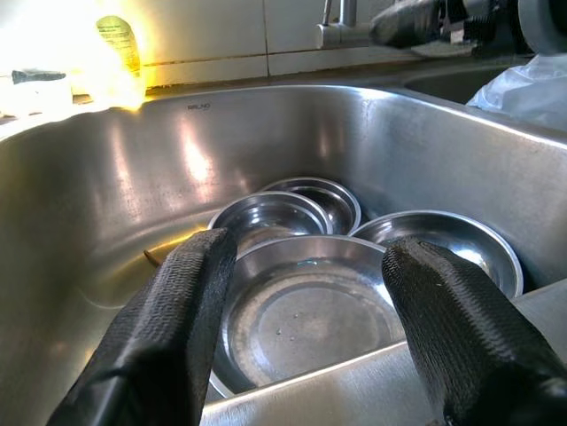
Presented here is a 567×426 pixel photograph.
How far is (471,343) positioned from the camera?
62 millimetres

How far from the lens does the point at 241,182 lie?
55.9 cm

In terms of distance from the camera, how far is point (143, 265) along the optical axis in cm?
47.8

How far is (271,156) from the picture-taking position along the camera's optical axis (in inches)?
21.75

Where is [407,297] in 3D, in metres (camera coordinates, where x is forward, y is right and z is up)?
(0.087, 0.030, -0.021)

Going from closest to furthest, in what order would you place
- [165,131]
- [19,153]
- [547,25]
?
[547,25], [19,153], [165,131]

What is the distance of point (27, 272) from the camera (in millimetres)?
331

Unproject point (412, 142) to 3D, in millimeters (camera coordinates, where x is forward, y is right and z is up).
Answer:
(422, 150, 81)

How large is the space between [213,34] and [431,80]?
334 mm

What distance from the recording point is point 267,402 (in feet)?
0.33

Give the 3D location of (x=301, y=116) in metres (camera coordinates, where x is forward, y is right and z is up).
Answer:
(0.524, 0.024, 0.139)

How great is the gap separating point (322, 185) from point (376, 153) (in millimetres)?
103

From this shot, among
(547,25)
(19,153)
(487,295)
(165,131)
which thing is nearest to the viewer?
(487,295)

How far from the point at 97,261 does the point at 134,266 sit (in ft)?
0.15

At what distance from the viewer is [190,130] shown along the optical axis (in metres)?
0.51

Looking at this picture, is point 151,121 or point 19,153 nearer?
point 19,153

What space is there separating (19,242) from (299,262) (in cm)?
26.3

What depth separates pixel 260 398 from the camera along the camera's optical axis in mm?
101

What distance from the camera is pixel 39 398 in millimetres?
280

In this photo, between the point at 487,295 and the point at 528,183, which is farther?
the point at 528,183

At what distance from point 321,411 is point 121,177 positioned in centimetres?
45.5

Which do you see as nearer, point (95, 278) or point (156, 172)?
point (95, 278)

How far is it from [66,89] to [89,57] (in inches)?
1.96
